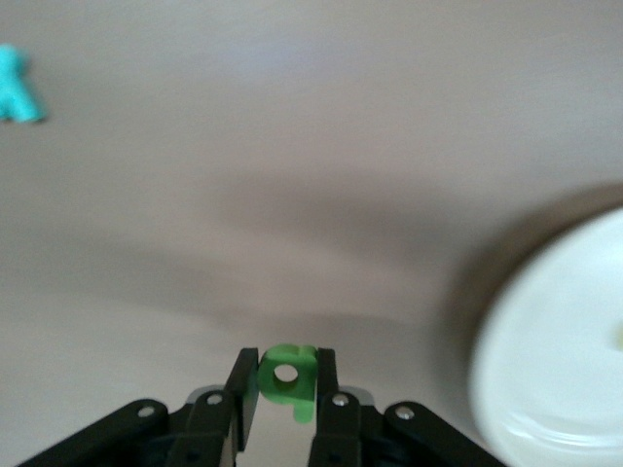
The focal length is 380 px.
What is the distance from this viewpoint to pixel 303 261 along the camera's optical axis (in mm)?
216

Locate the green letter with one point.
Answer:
(289,378)

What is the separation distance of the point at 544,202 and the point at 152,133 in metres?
0.213

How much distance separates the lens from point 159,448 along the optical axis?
0.104 m

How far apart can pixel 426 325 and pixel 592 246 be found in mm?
102

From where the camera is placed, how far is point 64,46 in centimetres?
17.9

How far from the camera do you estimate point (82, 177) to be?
0.200 meters

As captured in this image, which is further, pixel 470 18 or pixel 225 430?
pixel 470 18

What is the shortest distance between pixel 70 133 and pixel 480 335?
0.849 feet

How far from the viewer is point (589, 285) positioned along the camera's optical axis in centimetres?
21.8

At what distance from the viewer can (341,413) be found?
0.111 m

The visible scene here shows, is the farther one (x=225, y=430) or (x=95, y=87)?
(x=95, y=87)

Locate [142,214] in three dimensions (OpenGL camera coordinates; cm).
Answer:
(-9.4, 1.1, -20.6)

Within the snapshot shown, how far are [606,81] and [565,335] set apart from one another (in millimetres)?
145

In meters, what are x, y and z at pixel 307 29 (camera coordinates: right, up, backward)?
(-0.003, 0.098, -0.178)

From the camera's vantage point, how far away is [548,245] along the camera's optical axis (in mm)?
214

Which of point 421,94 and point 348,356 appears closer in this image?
point 421,94

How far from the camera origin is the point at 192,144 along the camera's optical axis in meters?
0.195
